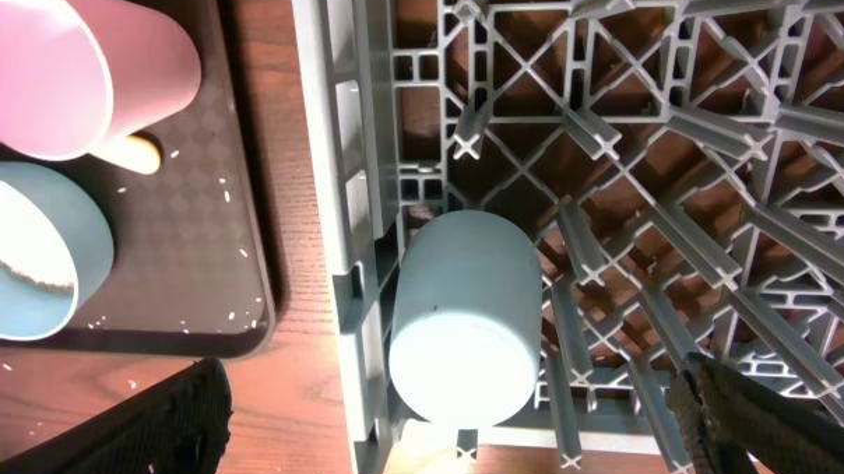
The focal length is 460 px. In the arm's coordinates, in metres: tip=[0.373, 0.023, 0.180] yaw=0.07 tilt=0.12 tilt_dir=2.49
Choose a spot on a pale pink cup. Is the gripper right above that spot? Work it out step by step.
Pale pink cup: at (60, 105)
Spot straight below the gripper: (473, 183)
Offset right in the image ≈ -0.196 m
Offset up in the image ≈ 0.046 m
Image right, in the arm's axes = (cos(yaw), sin(yaw)) = (cos(0.07), sin(0.07)) = (0.998, 0.070)
Image up, in the arm's axes = (-sin(yaw), cos(yaw)) = (-0.070, 0.998)
Move = offset right × image right + offset up × image up = -0.196 × (0.998, 0.070) + 0.046 × (-0.070, 0.998) = (-0.199, 0.032) m
Target = tip + move = (0.373, 0.023) + (-0.199, 0.032) = (0.174, 0.055) m
Distance to move = √((-0.199)² + 0.032²) = 0.202 m
Lined up (within 0.02 m)? 0.202 ≥ 0.02, so no
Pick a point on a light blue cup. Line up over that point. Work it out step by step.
Light blue cup: at (38, 309)
Spot straight below the gripper: (473, 183)
Offset right in the image ≈ -0.298 m
Offset up in the image ≈ -0.095 m
Image right, in the arm's axes = (cos(yaw), sin(yaw)) = (cos(0.07), sin(0.07)) = (0.998, 0.070)
Image up, in the arm's axes = (-sin(yaw), cos(yaw)) = (-0.070, 0.998)
Move = offset right × image right + offset up × image up = -0.298 × (0.998, 0.070) + (-0.095) × (-0.070, 0.998) = (-0.291, -0.116) m
Target = tip + move = (0.373, 0.023) + (-0.291, -0.116) = (0.082, -0.093) m
Distance to move = √((-0.291)² + (-0.116)²) = 0.313 m
Lined up already (within 0.02 m)? 0.313 ≥ 0.02, so no
